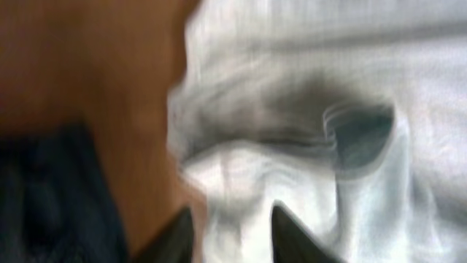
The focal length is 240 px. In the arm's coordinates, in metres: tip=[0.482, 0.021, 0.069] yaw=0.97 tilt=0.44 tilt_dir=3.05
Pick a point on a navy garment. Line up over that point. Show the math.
Navy garment: pixel (60, 223)
Where the gripper would land: (256, 172)
Gap right in the picture ≈ -0.112 m
Gap up in the picture ≈ -0.027 m
Picture right, in the arm's axes = (cos(yaw), sin(yaw)) = (cos(0.97), sin(0.97)) = (0.565, 0.825)
Picture up, in the arm's axes = (-sin(yaw), cos(yaw)) = (-0.825, 0.565)
Move = gap right * picture right + gap up * picture up = -0.112 * (0.565, 0.825) + (-0.027) * (-0.825, 0.565) = (-0.041, -0.108) m
Goal = tip + move = (0.482, 0.021) + (-0.041, -0.108) = (0.441, -0.087) m
Distance to move = sqrt((-0.041)^2 + (-0.108)^2) = 0.116 m
Lined up to begin with (within 0.02 m)? 0.116 >= 0.02, so no
